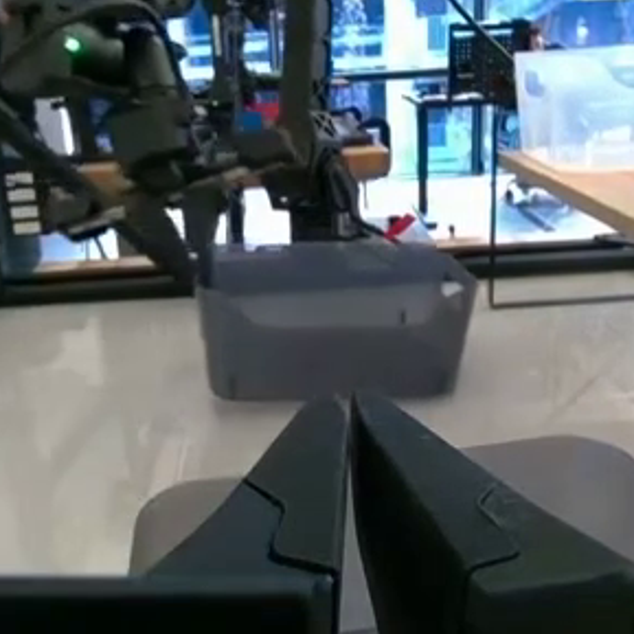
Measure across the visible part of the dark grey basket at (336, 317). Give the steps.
Physical span ~ 18.3 cm
Edge pixels: (203, 325), (471, 316)
Apparent span = sqrt((471 - 203)**2 + (325 - 316)**2) = 268 px
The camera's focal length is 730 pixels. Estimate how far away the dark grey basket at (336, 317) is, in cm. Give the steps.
Distance from the camera = focal length * physical span / apparent span = 730 * 18.3 / 268 = 49.8 cm
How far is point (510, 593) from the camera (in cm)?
5.7
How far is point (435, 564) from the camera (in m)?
0.070
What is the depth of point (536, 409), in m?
0.506
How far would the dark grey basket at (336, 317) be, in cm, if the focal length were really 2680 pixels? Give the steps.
Distance from the camera = focal length * physical span / apparent span = 2680 * 18.3 / 268 = 183.0 cm
